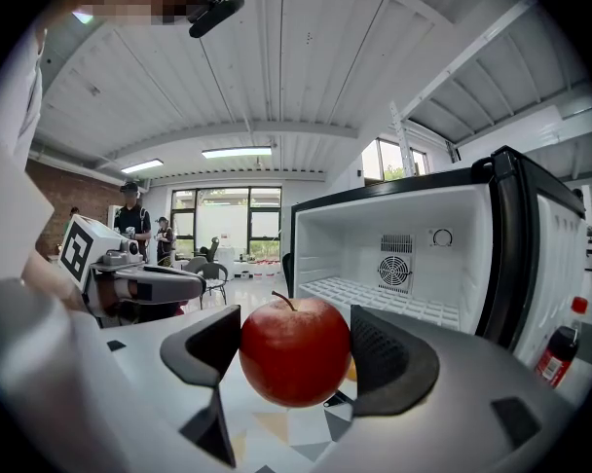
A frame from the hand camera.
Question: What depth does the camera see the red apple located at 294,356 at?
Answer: I'd estimate 6.3 cm.

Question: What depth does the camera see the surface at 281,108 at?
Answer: I'd estimate 162.1 cm.

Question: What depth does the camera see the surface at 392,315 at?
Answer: I'd estimate 6.4 cm.

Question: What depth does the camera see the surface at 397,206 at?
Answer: I'd estimate 22.0 cm.

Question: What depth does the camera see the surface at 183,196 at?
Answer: I'd estimate 358.8 cm.

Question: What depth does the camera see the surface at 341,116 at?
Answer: I'd estimate 175.6 cm.

